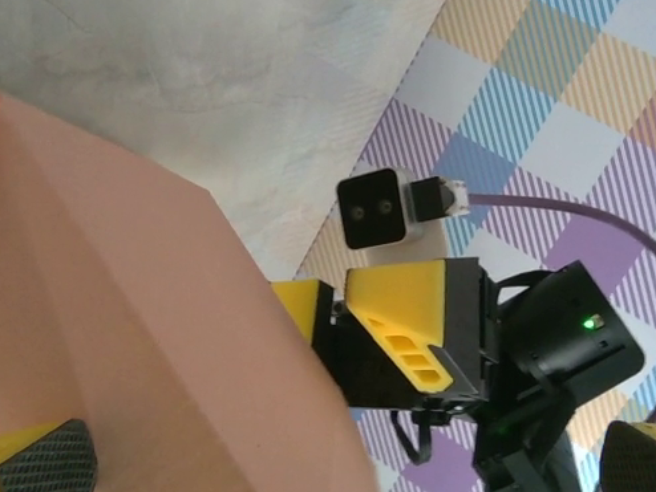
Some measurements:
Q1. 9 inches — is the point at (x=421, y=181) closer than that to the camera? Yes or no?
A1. No.

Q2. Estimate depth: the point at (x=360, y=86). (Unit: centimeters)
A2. Around 47.2 centimeters.

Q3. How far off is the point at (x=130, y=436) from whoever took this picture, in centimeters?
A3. Close to 10.0 centimeters.

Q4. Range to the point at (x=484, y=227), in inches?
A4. Its depth is about 25.6 inches.

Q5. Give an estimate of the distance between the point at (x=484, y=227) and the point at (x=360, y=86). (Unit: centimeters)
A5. Just about 27.2 centimeters.

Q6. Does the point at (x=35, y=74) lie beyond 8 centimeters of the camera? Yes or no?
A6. Yes.

